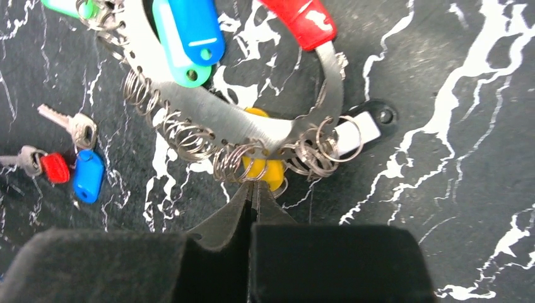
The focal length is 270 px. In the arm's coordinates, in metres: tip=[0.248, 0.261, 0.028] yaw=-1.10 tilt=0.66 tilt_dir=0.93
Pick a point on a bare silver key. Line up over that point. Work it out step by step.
Bare silver key: at (26, 161)
Where the gripper would land: (262, 177)
Offset right in the picture ~ -0.200 m
Offset up in the picture ~ -0.008 m (measured in the arm's xy plane; from this camera angle, the point appears above the landing spot)
Picture right, in the arm's axes = (cos(yaw), sin(yaw)) = (cos(-1.10), sin(-1.10)) = (0.454, -0.891)
Picture up, in the arm's axes = (-sin(yaw), cos(yaw)) = (0.891, 0.454)
Move = offset right * picture right + offset up * picture up = -0.200 * (0.454, -0.891) + (-0.008) * (0.891, 0.454) = (-0.098, 0.175) m
Goal = tip + move = (0.248, 0.261) + (-0.098, 0.175) = (0.150, 0.436) m
Distance to move = sqrt((-0.098)**2 + 0.175**2) = 0.201 m
Lined up to begin with (within 0.02 m)? 0.201 >= 0.02, so no
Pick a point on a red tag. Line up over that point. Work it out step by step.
Red tag: at (56, 170)
Where the gripper would land: (262, 177)
Offset right in the picture ~ -0.158 m
Offset up in the picture ~ -0.009 m (measured in the arm's xy plane; from this camera angle, the point appears above the landing spot)
Picture right, in the arm's axes = (cos(yaw), sin(yaw)) = (cos(-1.10), sin(-1.10)) = (0.454, -0.891)
Picture up, in the arm's axes = (-sin(yaw), cos(yaw)) = (0.891, 0.454)
Move = offset right * picture right + offset up * picture up = -0.158 * (0.454, -0.891) + (-0.009) * (0.891, 0.454) = (-0.080, 0.137) m
Goal = tip + move = (0.248, 0.261) + (-0.080, 0.137) = (0.168, 0.398) m
Distance to move = sqrt((-0.080)**2 + 0.137**2) = 0.159 m
Lined up to begin with (within 0.02 m)? 0.159 >= 0.02, so no
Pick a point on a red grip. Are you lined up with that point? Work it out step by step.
Red grip: at (303, 14)
Where the gripper would land: (262, 177)
Offset right in the picture ~ 0.025 m
Offset up in the picture ~ 0.084 m
Picture right, in the arm's axes = (cos(yaw), sin(yaw)) = (cos(-1.10), sin(-1.10)) = (0.454, -0.891)
Picture up, in the arm's axes = (-sin(yaw), cos(yaw)) = (0.891, 0.454)
Move = offset right * picture right + offset up * picture up = 0.025 * (0.454, -0.891) + 0.084 * (0.891, 0.454) = (0.086, 0.016) m
Goal = tip + move = (0.248, 0.261) + (0.086, 0.016) = (0.334, 0.277) m
Distance to move = sqrt(0.086**2 + 0.016**2) = 0.087 m
Lined up (within 0.02 m)? 0.087 >= 0.02, so no
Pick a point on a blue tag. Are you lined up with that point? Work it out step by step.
Blue tag: at (89, 164)
Where the gripper would land: (262, 177)
Offset right in the picture ~ -0.129 m
Offset up in the picture ~ -0.003 m
Picture right, in the arm's axes = (cos(yaw), sin(yaw)) = (cos(-1.10), sin(-1.10)) = (0.454, -0.891)
Picture up, in the arm's axes = (-sin(yaw), cos(yaw)) = (0.891, 0.454)
Move = offset right * picture right + offset up * picture up = -0.129 * (0.454, -0.891) + (-0.003) * (0.891, 0.454) = (-0.061, 0.114) m
Goal = tip + move = (0.248, 0.261) + (-0.061, 0.114) = (0.187, 0.375) m
Distance to move = sqrt((-0.061)**2 + 0.114**2) = 0.129 m
Lined up (within 0.02 m)? 0.129 >= 0.02, so no
